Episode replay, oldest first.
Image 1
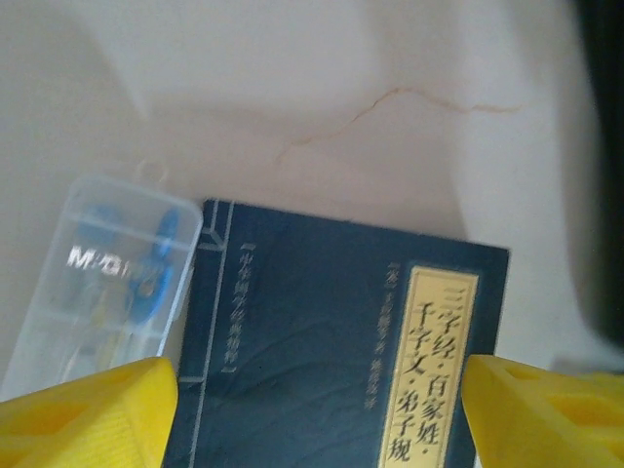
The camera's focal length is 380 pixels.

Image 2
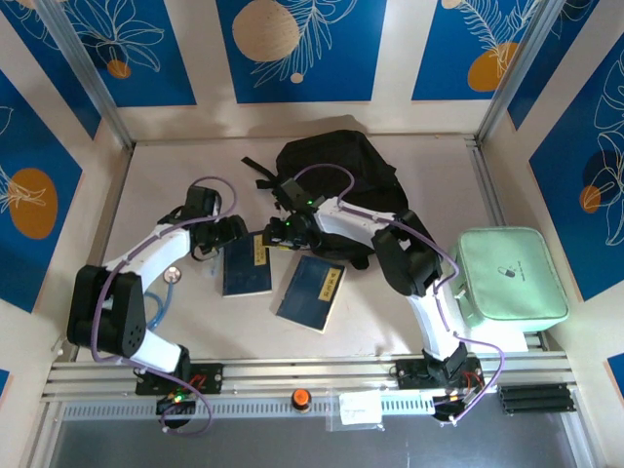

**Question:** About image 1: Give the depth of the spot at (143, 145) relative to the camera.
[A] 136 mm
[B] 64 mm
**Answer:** [A] 136 mm

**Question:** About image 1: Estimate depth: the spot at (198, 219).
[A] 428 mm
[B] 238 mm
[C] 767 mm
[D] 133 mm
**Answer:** [D] 133 mm

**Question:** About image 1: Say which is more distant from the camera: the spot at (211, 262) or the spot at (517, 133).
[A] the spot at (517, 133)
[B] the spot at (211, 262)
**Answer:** [A] the spot at (517, 133)

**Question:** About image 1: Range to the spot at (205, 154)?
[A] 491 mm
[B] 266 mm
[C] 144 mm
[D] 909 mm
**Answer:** [C] 144 mm

